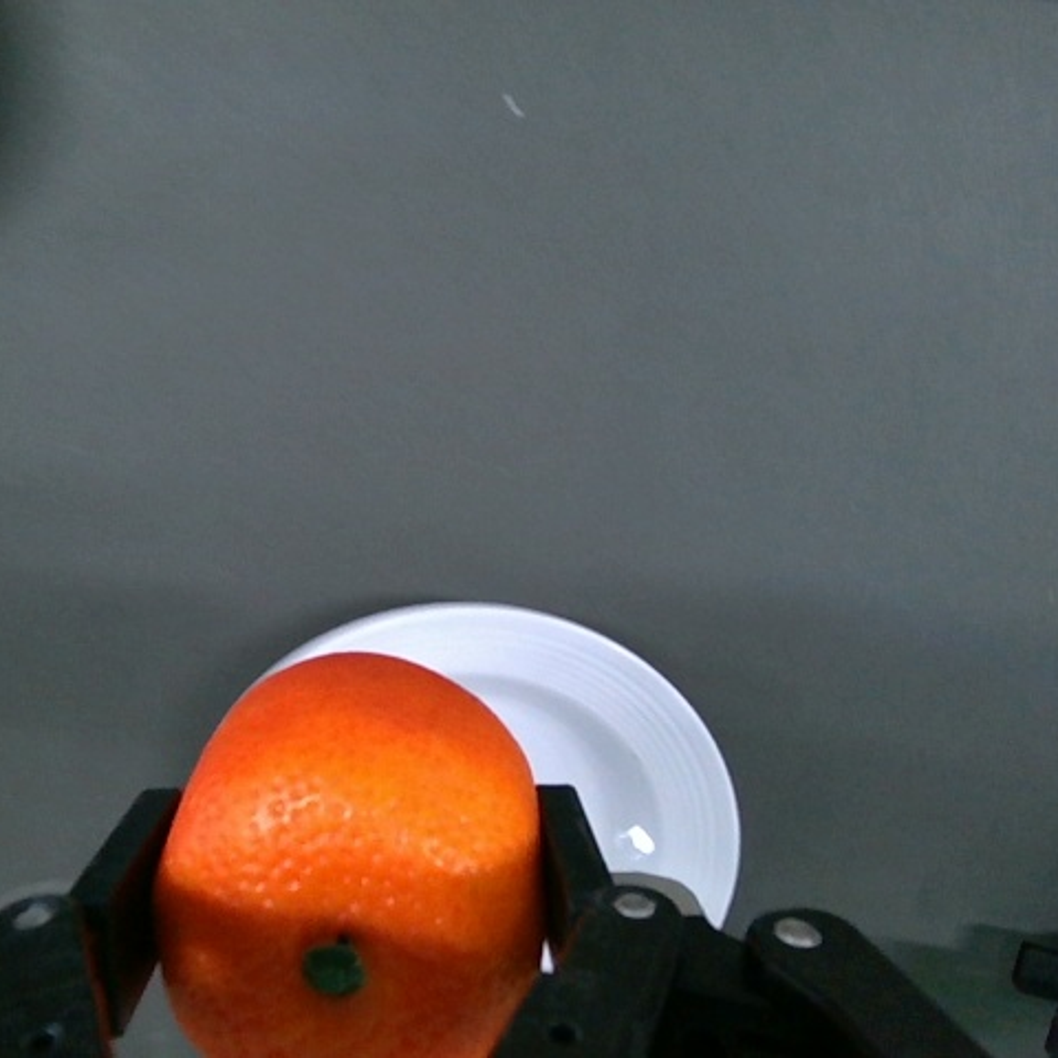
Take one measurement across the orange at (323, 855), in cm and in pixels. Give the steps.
Real size ≈ 5.8 cm
Edges: (164, 855), (538, 855)
Apparent size = 538 - 164 = 374 px
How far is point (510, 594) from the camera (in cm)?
35.6
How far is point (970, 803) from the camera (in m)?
0.379
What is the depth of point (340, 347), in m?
0.332
